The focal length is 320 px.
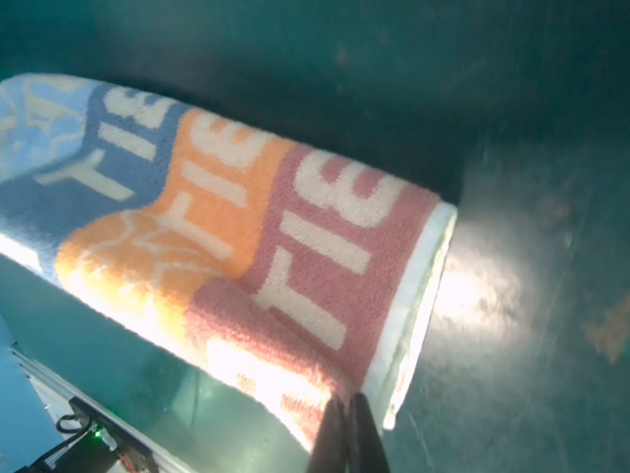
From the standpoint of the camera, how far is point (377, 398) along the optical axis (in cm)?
10.0

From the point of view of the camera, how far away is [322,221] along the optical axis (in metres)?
0.118

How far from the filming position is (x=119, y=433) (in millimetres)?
498

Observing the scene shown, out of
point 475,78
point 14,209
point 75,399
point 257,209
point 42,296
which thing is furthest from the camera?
point 75,399

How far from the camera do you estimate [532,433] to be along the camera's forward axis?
0.480ft

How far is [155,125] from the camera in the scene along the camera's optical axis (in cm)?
15.5

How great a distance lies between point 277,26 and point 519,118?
9.9cm

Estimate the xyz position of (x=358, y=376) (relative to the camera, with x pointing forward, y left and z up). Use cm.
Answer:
(10.2, -1.4, -4.1)

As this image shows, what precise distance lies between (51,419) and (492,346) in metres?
0.967

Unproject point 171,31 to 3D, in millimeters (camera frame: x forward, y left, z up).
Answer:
(163, 69, 94)

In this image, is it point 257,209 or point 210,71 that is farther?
point 210,71

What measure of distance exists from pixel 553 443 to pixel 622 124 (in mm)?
133

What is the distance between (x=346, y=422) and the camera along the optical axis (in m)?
0.081

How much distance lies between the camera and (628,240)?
0.324 feet

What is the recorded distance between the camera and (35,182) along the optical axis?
16.5 centimetres

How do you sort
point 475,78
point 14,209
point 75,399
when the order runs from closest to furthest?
point 475,78, point 14,209, point 75,399

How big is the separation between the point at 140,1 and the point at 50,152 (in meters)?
0.084

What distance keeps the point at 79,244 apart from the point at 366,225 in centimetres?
11.2

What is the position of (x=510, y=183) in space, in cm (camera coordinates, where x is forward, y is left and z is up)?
(11.1, -7.0, 1.8)

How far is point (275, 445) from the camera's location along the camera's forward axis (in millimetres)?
282

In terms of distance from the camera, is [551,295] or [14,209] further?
[14,209]

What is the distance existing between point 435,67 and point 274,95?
0.071 m

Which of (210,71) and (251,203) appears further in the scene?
(210,71)
